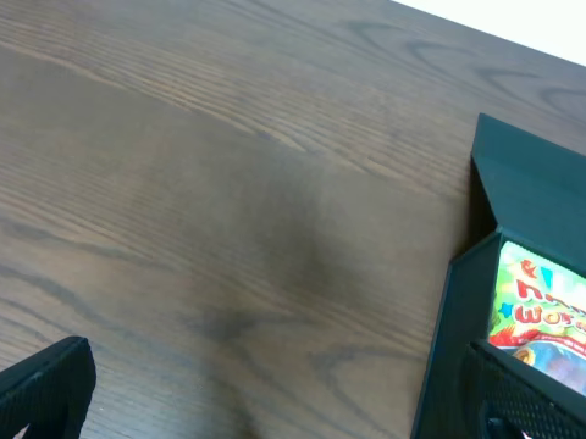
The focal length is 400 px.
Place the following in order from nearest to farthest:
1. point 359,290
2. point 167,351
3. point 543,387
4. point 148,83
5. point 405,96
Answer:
point 543,387 < point 167,351 < point 359,290 < point 148,83 < point 405,96

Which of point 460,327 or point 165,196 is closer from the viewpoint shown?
point 460,327

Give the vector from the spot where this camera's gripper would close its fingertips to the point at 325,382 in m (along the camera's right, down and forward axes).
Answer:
(0.032, 0.104, 0.240)

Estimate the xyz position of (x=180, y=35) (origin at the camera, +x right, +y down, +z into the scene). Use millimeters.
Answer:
(-145, -235, 498)

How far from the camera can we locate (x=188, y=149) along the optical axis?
1.376 feet

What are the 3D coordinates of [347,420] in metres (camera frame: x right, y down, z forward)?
(0.044, 0.164, 0.325)

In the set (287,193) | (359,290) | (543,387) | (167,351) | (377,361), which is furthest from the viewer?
(287,193)

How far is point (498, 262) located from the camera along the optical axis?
1.082 ft

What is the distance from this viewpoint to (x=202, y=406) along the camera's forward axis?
0.31 meters

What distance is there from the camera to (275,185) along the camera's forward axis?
418mm

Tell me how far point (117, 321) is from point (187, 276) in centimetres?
6.9

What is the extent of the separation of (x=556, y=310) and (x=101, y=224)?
394mm

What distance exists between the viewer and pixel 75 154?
15.41 inches

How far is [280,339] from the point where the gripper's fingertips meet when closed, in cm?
26.0

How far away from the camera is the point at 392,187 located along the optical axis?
44.7 cm

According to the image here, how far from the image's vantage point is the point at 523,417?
0.07 metres

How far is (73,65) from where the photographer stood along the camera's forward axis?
1.462ft

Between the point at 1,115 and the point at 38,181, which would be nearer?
the point at 38,181

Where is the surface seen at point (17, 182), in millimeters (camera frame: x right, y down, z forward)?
(-265, -36, 366)

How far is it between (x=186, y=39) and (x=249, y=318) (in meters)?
0.36

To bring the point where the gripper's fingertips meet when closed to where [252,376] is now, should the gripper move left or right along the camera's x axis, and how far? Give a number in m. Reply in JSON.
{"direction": "left", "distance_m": 0.029}

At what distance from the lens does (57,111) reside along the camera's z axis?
412 millimetres

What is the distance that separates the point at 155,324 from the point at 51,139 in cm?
22.6

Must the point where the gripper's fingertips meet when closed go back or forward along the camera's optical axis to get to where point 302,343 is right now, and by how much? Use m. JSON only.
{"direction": "forward", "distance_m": 0.252}

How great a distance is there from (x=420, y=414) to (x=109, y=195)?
345 millimetres

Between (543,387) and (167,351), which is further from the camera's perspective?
(167,351)

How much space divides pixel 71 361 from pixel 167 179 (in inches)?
13.06
